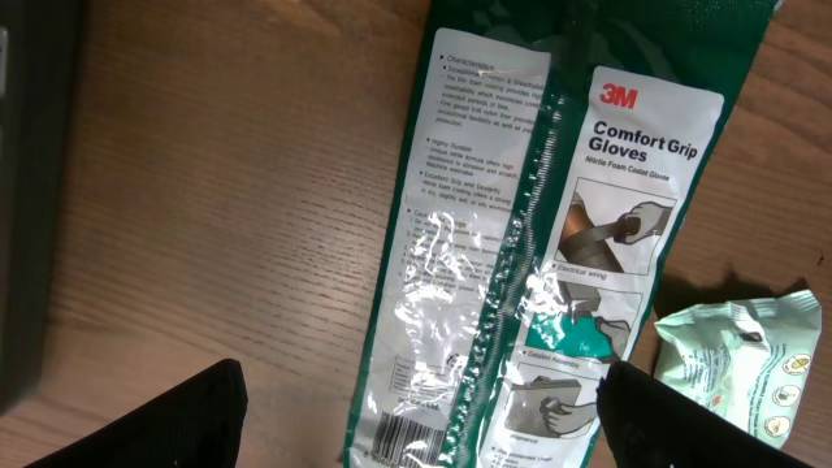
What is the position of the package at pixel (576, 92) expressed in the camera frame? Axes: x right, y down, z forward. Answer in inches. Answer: (2.6, -2.4, 7.0)
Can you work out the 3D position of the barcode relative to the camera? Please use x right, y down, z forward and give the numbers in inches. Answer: (-0.3, 4.5, 9.0)
